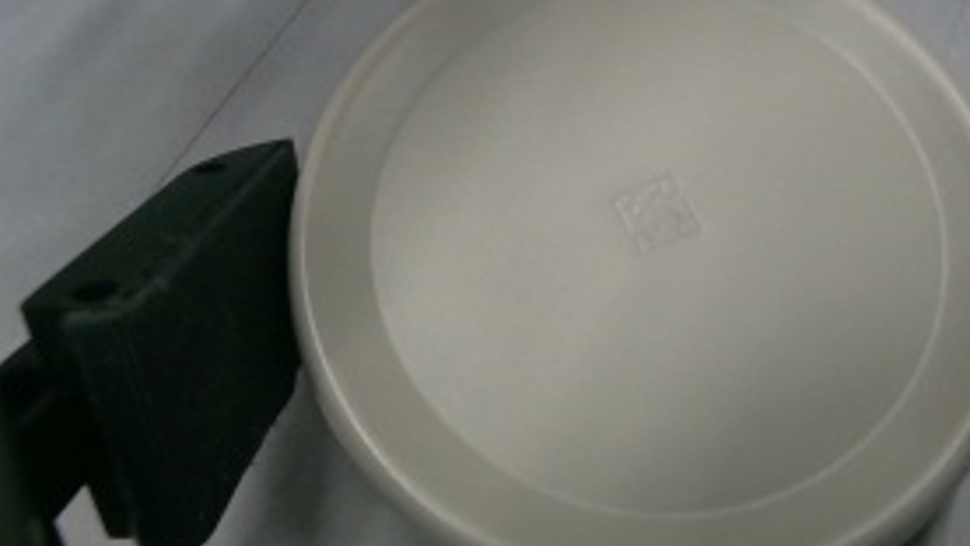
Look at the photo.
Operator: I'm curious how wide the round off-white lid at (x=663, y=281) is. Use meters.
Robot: 0.076
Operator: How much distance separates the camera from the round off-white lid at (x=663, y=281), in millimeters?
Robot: 80
